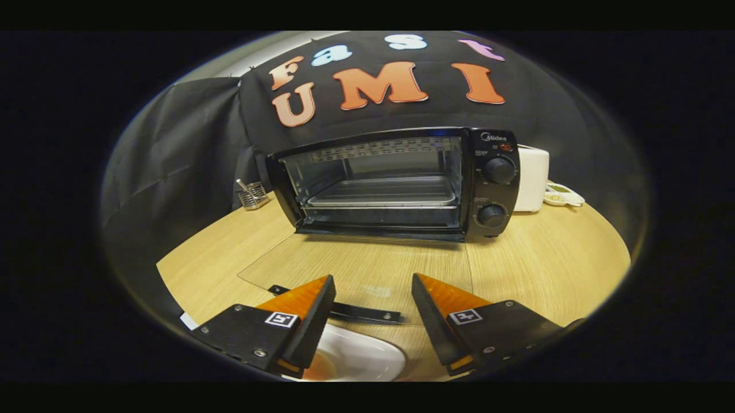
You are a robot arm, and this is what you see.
| closer one (the spot at pixel (375, 344), the utensil holder @ (252, 195)) | spot at pixel (375, 344) |
| range to the spot at pixel (372, 345) (m) | 0.12 |
| camera range to the spot at pixel (340, 224) (m) | 0.31 |
| distance camera to the white box @ (531, 178) (m) | 0.24 |
| the spot at pixel (393, 328) vs the spot at pixel (466, 285) farther | spot at pixel (466, 285) |
| viewer distance to the spot at pixel (329, 93) (m) | 0.74 |
| the spot at pixel (266, 100) camera depth (m) | 0.84 |
